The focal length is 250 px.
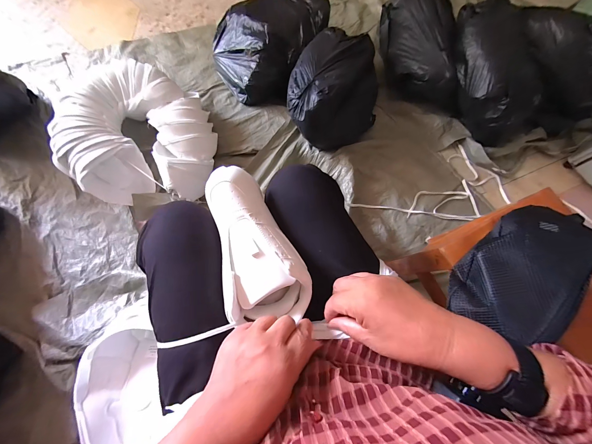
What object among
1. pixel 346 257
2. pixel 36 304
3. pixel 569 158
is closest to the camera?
pixel 346 257

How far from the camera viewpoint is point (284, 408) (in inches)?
9.06

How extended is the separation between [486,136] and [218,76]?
3.682 ft

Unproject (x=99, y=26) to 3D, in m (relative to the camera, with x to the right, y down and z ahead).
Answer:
(-0.875, -0.871, 1.122)

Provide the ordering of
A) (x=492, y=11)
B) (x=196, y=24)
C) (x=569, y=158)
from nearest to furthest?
(x=492, y=11), (x=569, y=158), (x=196, y=24)

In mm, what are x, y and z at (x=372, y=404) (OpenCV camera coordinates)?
(69, 165, 228)

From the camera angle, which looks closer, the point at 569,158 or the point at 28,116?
the point at 28,116

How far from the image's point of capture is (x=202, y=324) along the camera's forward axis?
1.030 feet

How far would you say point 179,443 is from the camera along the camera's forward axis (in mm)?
212

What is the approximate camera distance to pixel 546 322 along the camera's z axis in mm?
327

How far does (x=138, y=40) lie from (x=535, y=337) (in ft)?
5.198

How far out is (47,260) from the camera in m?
0.785

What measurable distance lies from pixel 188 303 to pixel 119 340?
28.7 centimetres

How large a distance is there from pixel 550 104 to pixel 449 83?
0.447 meters

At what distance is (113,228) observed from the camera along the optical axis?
0.835 metres

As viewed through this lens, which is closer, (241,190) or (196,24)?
(241,190)

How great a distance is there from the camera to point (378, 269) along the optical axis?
0.366 m

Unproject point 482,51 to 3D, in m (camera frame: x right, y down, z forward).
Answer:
(0.597, -0.548, 0.810)

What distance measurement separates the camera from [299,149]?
940 millimetres

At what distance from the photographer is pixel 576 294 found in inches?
12.93

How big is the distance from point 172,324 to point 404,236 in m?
0.784

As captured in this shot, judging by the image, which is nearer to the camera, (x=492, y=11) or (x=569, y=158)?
(x=492, y=11)

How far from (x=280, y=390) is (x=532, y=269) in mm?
377
